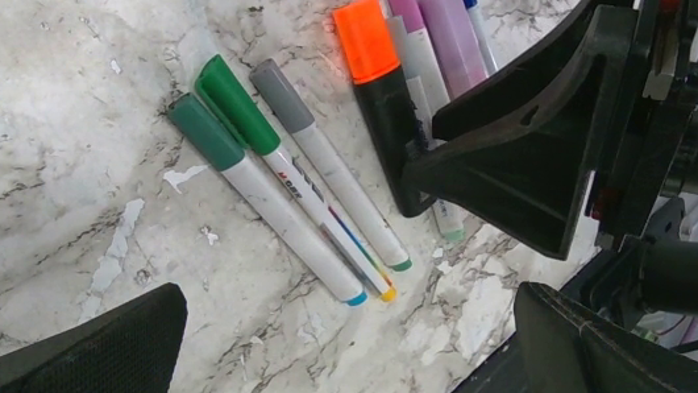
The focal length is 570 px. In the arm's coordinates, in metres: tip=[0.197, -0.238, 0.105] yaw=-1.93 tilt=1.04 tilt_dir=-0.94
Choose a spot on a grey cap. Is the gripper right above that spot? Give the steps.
Grey cap: pixel (275, 90)
Spot straight below the gripper: (184, 259)
Gap right in the image ≈ 0.037 m
Gap up in the image ≈ 0.067 m
Image right, in the arm's axes = (cos(yaw), sin(yaw)) = (cos(-1.93), sin(-1.93)) = (-0.352, -0.936)
Image up, in the arm's axes = (-sin(yaw), cos(yaw)) = (0.936, -0.352)
Move = gap right × image right + gap up × image up = 0.037 × (-0.352, -0.936) + 0.067 × (0.936, -0.352) = (0.050, -0.058) m
Goal = tip + move = (0.197, -0.238) + (0.050, -0.058) = (0.247, -0.296) m
Length of the move = √(0.050² + (-0.058)²) = 0.077 m
Lined up (within 0.02 m)? 0.077 ≥ 0.02, so no
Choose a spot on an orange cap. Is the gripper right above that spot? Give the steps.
Orange cap: pixel (361, 24)
Spot straight below the gripper: (184, 259)
Gap right in the image ≈ 0.078 m
Gap up in the image ≈ 0.100 m
Image right, in the arm's axes = (cos(yaw), sin(yaw)) = (cos(-1.93), sin(-1.93)) = (-0.352, -0.936)
Image up, in the arm's axes = (-sin(yaw), cos(yaw)) = (0.936, -0.352)
Move = gap right × image right + gap up × image up = 0.078 × (-0.352, -0.936) + 0.100 × (0.936, -0.352) = (0.066, -0.108) m
Goal = tip + move = (0.197, -0.238) + (0.066, -0.108) = (0.263, -0.346) m
Length of the move = √(0.066² + (-0.108)²) = 0.127 m
Lined up (within 0.02 m)? 0.127 ≥ 0.02, so no
